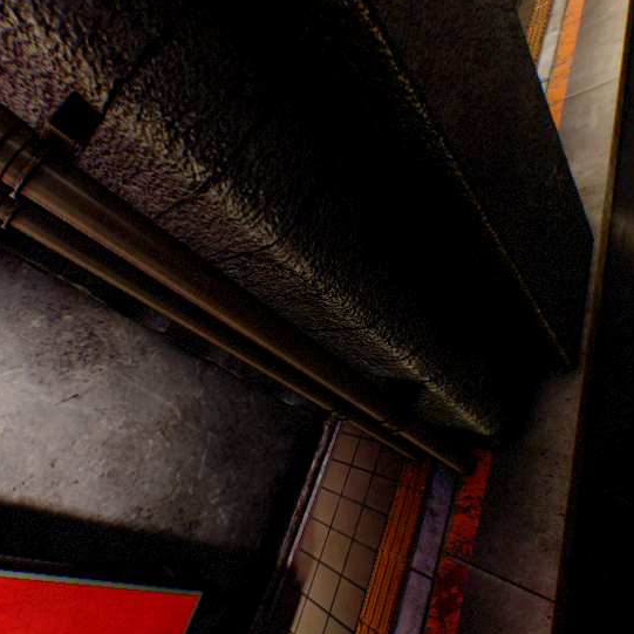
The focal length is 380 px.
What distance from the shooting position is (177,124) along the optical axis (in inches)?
57.5

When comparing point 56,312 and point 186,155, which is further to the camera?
point 56,312

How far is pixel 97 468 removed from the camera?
320 centimetres

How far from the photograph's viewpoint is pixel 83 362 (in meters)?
3.17

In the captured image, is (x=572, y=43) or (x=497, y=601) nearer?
(x=497, y=601)

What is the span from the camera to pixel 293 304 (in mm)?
2358

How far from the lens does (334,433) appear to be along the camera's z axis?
15.7ft

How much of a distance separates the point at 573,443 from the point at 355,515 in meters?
2.25

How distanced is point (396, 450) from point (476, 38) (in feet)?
11.0

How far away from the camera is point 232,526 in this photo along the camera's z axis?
3.96 m

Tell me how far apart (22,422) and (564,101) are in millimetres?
7256

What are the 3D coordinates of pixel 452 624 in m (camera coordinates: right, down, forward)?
(1.09, 2.47, 2.90)

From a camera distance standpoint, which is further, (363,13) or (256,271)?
(256,271)

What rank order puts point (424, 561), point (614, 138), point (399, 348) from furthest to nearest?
point (614, 138)
point (424, 561)
point (399, 348)

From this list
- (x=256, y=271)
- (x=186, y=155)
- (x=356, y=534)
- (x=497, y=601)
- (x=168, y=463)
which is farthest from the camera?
(x=356, y=534)

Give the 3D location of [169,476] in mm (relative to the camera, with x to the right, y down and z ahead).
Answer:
(-1393, 1515, 3563)

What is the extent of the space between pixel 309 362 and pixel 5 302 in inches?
93.6

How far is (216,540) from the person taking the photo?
3835mm

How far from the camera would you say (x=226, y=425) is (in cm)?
398

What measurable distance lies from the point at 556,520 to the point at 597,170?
385 centimetres

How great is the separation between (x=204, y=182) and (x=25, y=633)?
114 inches

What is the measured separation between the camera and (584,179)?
4317 mm

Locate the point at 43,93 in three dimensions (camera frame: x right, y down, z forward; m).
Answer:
(-1.02, -0.84, 1.48)
